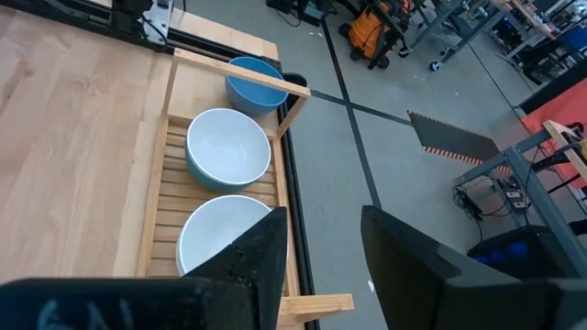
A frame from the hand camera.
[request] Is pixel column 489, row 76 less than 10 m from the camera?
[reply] yes
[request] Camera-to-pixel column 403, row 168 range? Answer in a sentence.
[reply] The camera is separated from pixel column 403, row 168 by 2.37 m.
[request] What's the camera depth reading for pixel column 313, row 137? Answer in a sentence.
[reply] Pixel column 313, row 137 is at a depth of 2.07 m.
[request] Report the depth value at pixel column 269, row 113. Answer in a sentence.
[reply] The picture puts pixel column 269, row 113 at a depth of 0.73 m.
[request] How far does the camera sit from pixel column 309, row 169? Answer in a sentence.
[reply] The camera is separated from pixel column 309, row 169 by 1.90 m.
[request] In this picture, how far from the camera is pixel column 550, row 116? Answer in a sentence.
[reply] From the lens, pixel column 550, row 116 is about 3.83 m away.
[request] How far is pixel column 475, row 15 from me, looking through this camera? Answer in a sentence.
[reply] The range from the camera to pixel column 475, row 15 is 4.11 m.
